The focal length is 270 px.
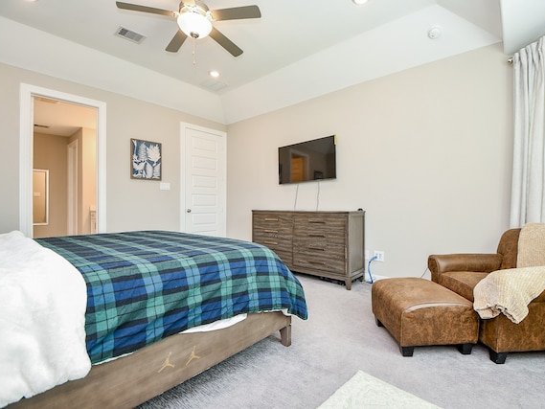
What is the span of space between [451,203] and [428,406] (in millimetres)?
2294

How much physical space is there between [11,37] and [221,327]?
12.6ft

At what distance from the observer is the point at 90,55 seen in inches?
138

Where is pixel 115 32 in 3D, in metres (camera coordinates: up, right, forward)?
(1.95, -1.77, 3.14)

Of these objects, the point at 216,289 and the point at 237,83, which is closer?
the point at 216,289

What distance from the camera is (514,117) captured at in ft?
7.79

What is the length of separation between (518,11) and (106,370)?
355 cm

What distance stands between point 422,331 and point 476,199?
1.74 meters

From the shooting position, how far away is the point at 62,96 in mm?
3516

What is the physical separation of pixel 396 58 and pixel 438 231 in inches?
81.2

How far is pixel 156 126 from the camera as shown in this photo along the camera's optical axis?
4.39m

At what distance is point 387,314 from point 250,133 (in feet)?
12.9

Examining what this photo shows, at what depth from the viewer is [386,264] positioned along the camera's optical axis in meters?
3.32

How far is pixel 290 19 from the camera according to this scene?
2869 millimetres

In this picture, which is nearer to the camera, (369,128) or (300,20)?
(300,20)

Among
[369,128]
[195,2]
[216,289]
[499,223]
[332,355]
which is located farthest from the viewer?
[369,128]

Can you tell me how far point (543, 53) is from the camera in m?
2.18

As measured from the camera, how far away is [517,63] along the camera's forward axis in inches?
93.8

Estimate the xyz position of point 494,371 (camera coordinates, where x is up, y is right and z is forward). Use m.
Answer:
(-1.00, 1.33, 1.56)

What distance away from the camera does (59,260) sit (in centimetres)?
116

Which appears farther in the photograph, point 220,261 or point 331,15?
point 331,15

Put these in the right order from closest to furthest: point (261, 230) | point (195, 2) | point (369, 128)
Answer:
point (195, 2) → point (369, 128) → point (261, 230)

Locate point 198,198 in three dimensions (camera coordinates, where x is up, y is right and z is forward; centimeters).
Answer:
(10, -132, 494)
